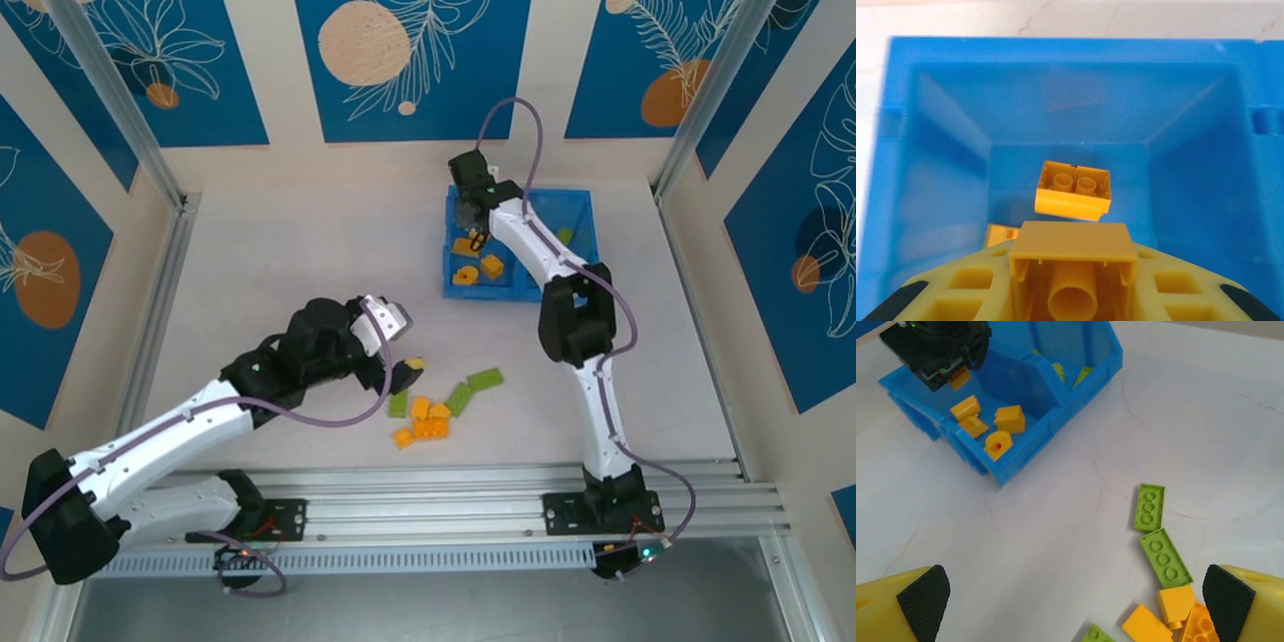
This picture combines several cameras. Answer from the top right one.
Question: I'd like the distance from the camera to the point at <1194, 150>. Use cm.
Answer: Around 14.1 centimetres.

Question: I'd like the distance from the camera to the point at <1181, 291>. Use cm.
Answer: Around 6.6 centimetres.

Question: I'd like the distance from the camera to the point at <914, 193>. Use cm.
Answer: Around 10.2 centimetres.

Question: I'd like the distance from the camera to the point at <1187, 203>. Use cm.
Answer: Around 15.0 centimetres.

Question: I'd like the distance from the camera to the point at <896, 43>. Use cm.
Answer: Around 10.2 centimetres.

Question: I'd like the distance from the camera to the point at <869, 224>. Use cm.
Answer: Around 8.8 centimetres.

